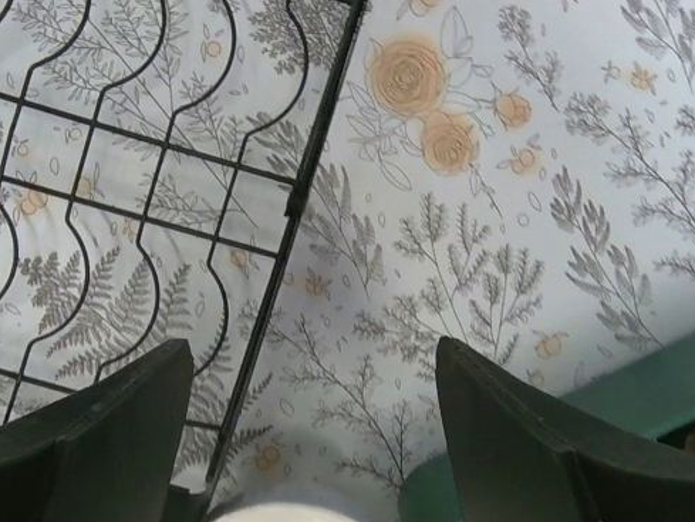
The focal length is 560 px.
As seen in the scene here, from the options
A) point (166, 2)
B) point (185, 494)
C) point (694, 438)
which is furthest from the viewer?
point (166, 2)

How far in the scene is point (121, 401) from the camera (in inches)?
3.76

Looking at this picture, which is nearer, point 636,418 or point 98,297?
point 636,418

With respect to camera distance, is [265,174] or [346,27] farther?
[346,27]

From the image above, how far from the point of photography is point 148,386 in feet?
0.36

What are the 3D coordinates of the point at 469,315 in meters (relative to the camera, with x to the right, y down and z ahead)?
(0.064, 0.029, 0.298)

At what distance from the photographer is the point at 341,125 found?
0.950ft

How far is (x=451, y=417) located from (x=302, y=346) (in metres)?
0.17

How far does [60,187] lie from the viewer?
0.28 metres

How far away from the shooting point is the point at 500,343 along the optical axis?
0.30 m

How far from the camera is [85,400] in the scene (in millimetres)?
95

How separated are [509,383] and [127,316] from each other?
22.9 cm

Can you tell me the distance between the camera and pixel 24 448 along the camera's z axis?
2.84 inches

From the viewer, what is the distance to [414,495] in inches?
10.30

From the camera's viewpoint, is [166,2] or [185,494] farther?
[166,2]

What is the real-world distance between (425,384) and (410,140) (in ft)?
0.42

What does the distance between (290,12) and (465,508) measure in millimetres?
249

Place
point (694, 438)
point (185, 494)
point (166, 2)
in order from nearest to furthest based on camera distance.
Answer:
point (694, 438)
point (185, 494)
point (166, 2)

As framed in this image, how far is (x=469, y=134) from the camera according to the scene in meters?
0.29

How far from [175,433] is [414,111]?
21.5 centimetres

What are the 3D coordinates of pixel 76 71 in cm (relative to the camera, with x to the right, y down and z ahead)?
(-13.8, -9.6, 27.9)

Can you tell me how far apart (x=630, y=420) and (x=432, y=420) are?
3.85 inches

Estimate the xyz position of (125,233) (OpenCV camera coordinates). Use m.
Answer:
(-0.115, -0.014, 0.283)
